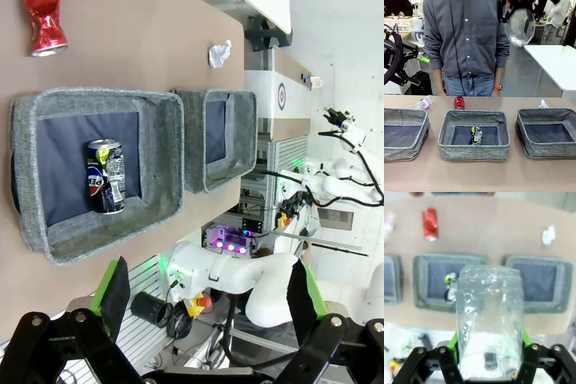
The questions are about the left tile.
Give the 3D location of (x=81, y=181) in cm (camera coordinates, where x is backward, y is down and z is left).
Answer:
(-43.8, -1.7, 17.5)

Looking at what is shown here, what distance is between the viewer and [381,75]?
2.385m

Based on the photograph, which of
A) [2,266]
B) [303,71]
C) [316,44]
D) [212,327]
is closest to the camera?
[2,266]

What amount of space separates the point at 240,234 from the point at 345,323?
205.3 cm

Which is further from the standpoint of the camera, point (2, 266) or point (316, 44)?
point (316, 44)

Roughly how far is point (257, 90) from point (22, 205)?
1603mm

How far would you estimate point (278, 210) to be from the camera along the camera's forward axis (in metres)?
1.896

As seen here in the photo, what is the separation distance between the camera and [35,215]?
31.1 cm

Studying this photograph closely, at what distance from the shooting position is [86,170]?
0.442 metres

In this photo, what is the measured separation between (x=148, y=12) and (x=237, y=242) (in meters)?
1.962

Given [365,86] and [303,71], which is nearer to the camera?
[303,71]

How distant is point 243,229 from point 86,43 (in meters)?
1.775

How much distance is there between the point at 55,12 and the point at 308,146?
2.718 metres

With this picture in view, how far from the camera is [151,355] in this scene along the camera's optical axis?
93.0cm

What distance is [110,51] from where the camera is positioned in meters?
0.439

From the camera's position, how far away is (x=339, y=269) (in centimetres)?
313.1

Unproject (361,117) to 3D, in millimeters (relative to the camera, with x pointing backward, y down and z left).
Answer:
(-2640, -796, -1790)

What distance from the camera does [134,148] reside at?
20.63 inches

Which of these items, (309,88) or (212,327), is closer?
(212,327)

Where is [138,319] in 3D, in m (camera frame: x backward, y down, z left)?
(-0.841, 0.396, 0.170)

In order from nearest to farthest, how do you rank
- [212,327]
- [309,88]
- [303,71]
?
[212,327], [303,71], [309,88]

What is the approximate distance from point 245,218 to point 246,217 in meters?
0.015

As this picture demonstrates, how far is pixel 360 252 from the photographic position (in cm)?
278.8
